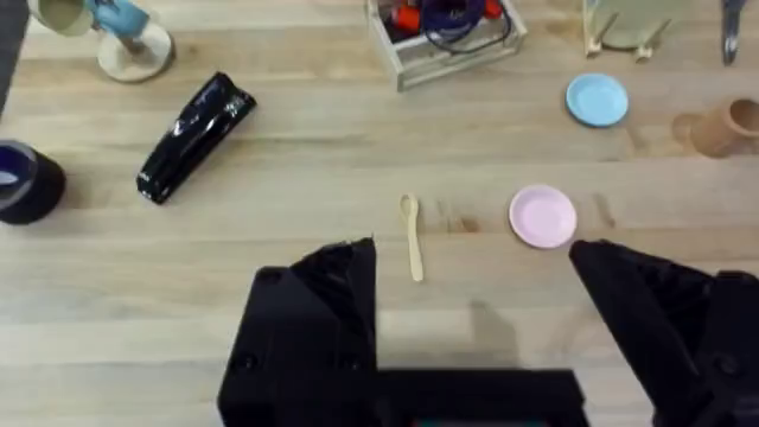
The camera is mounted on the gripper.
Judging from the image, the black stapler is about 17.2 centimetres long.
The Euclidean distance from the black stapler located at (195, 135) to the tape roll located at (24, 184) measures 19.8 centimetres.
The black stapler measures 5.7 centimetres across.
The width of the pink plate is 8.2 centimetres.
Straight-line distance, the pink plate located at (544, 218) to the pale wooden spoon-like utensil located at (413, 235): 16.0 centimetres.
